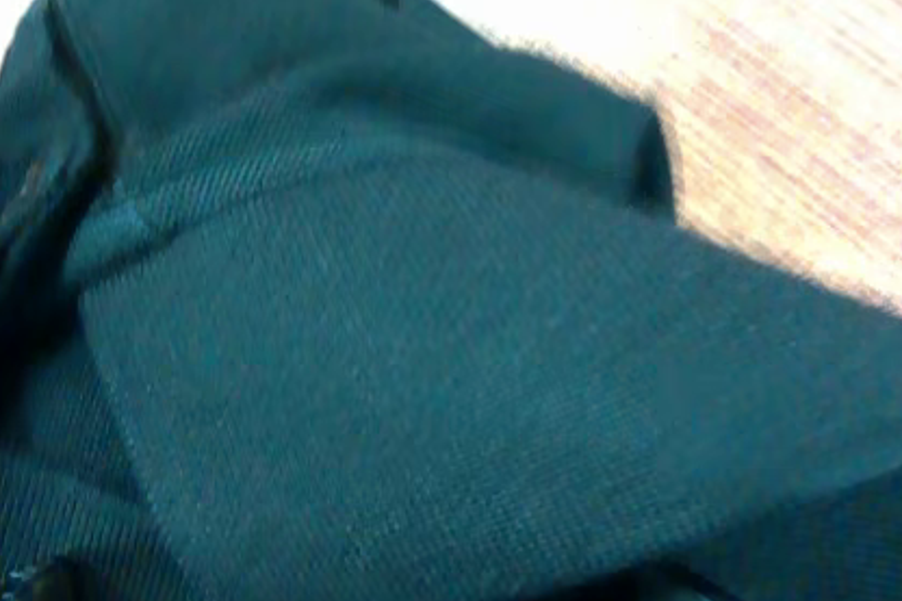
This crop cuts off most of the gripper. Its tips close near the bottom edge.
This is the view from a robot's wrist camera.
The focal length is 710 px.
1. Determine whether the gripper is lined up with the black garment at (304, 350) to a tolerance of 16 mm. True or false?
false
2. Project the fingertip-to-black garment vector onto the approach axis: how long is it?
8 mm along the approach axis.
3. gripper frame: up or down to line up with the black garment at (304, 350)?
It's up.
